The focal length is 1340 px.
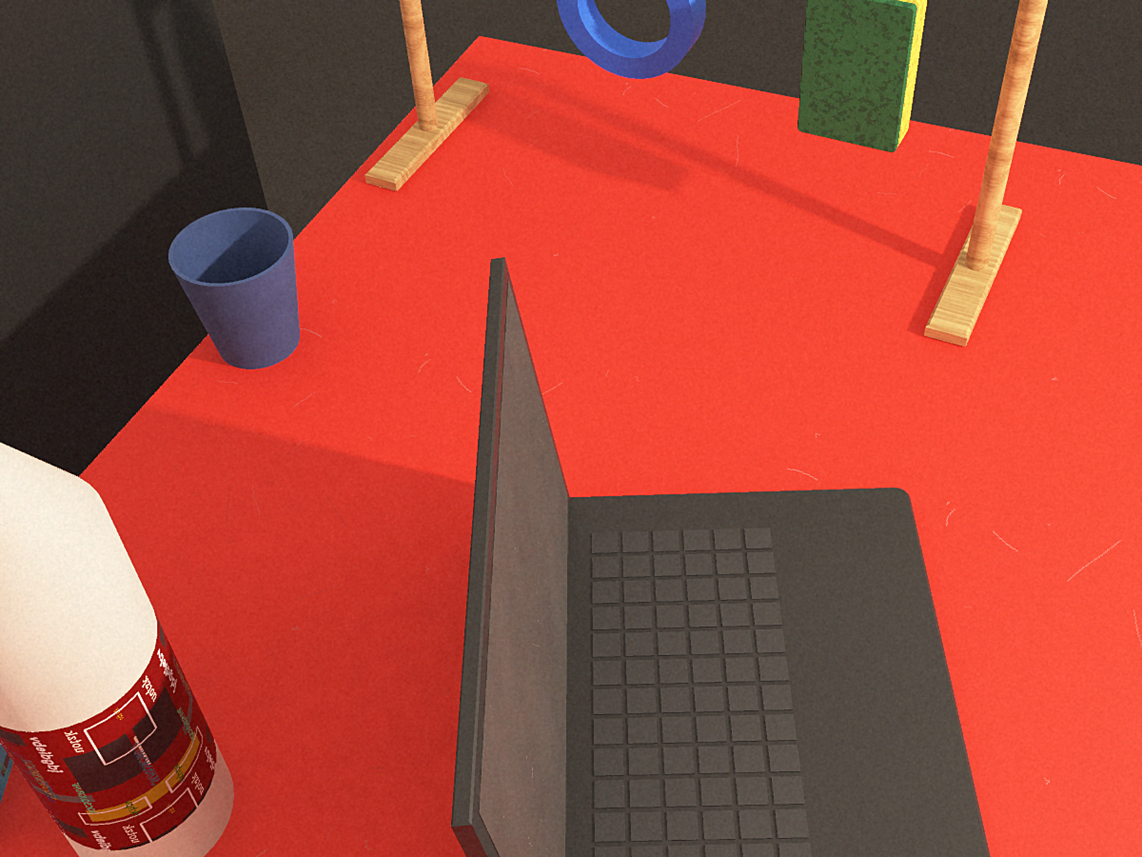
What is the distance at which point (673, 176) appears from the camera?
1.112 metres

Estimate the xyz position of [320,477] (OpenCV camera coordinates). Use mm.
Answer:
(-168, 33, 901)

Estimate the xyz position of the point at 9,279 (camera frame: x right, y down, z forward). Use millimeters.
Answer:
(-524, -139, 1251)

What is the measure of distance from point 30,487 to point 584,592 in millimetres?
358

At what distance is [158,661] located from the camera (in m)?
0.628

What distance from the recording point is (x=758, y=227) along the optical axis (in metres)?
1.061

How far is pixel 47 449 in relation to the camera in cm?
136.3

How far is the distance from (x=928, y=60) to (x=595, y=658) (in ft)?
6.602

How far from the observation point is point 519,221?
1.081 m

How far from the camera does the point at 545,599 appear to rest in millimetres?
719

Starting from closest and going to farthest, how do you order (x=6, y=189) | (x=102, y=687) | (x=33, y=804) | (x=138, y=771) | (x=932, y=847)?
(x=102, y=687)
(x=138, y=771)
(x=932, y=847)
(x=33, y=804)
(x=6, y=189)

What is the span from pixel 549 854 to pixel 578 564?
8.63 inches

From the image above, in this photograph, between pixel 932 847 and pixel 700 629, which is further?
pixel 700 629

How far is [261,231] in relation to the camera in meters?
0.969

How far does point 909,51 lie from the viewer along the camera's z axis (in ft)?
2.871

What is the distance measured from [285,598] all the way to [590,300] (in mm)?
331
